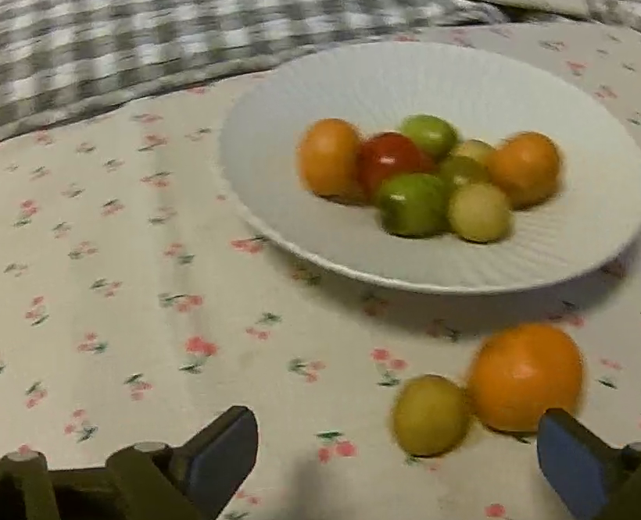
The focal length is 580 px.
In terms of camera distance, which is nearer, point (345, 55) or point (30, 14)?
point (345, 55)

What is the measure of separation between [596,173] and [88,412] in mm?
261

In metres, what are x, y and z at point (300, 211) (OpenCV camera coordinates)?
(-0.009, -0.021, 0.253)

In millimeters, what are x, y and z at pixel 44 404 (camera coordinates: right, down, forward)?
(-116, 58, 218)

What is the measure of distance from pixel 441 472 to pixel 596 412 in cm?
6.8

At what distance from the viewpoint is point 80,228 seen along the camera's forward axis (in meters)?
0.29

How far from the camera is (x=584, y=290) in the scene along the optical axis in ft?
0.81

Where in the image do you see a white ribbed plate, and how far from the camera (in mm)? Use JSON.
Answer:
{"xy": [594, 194], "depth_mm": 260}

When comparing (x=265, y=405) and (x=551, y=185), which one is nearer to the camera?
(x=265, y=405)

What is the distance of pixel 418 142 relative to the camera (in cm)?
30.1

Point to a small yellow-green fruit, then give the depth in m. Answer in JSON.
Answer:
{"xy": [430, 414], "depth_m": 0.188}

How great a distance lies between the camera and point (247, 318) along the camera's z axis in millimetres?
248

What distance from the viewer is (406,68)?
1.122 feet

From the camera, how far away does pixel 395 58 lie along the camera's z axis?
1.129 ft

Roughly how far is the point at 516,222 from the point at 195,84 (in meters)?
0.24

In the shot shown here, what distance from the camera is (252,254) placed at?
0.27 metres

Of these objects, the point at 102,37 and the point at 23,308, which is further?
the point at 102,37

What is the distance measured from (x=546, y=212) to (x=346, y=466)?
0.15 m

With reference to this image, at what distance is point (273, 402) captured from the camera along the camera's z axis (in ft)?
0.71
